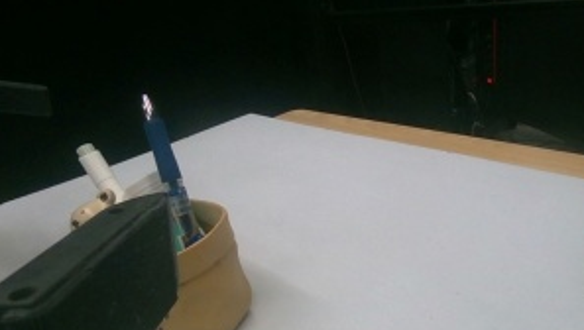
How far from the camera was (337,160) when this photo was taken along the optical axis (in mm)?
514

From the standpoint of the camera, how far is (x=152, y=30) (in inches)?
48.69

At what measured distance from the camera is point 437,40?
1.609m

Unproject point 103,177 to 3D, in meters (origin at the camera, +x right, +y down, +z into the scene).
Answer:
(-0.116, 0.008, 0.279)

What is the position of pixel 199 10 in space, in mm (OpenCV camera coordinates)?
(-273, -464, 1336)

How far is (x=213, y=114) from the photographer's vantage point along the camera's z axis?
4.581ft

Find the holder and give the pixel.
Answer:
(201, 297)

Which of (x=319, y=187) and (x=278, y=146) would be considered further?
(x=278, y=146)

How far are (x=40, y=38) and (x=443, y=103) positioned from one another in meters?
1.339

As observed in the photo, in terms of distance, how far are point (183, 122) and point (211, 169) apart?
0.813m

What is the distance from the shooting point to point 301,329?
0.887 ft

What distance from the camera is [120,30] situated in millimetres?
1176

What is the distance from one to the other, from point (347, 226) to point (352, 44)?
1.378 m

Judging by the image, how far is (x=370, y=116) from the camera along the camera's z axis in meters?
1.705

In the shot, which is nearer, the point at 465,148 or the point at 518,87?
the point at 465,148

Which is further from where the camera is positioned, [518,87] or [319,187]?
[518,87]

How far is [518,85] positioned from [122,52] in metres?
1.749

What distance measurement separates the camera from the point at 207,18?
135.6 cm
